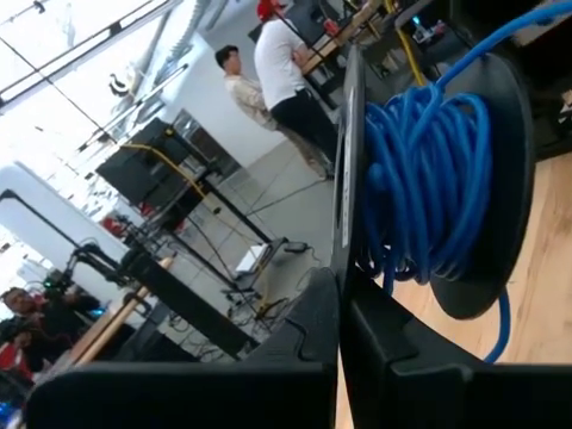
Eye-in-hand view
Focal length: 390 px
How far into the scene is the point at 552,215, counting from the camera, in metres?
0.46 metres
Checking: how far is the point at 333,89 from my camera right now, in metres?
3.50 metres
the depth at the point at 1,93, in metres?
2.98 metres
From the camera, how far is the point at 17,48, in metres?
3.28 metres
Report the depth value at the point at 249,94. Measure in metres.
3.35 metres
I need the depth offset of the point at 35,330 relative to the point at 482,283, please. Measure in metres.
2.76 metres
